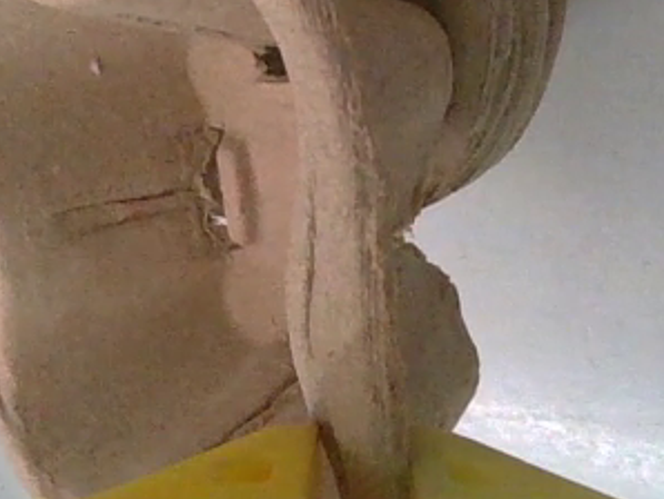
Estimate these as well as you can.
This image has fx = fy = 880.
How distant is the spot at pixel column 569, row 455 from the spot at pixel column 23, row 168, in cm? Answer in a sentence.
Measured point to point, the spot at pixel column 23, row 168 and the spot at pixel column 569, row 455 are 14.3 centimeters apart.
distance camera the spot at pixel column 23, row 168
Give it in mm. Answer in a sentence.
In this image, the depth of the spot at pixel column 23, row 168 is roughly 144 millimeters.
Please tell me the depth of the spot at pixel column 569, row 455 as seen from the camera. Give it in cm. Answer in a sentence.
The camera sees the spot at pixel column 569, row 455 at a depth of 21.4 centimeters.
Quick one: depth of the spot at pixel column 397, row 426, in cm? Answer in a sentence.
From the viewpoint of this photo, the spot at pixel column 397, row 426 is 8.5 centimeters away.
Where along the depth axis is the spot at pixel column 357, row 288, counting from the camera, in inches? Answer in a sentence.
The camera is separated from the spot at pixel column 357, row 288 by 3.3 inches.
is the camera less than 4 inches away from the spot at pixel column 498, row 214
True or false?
false
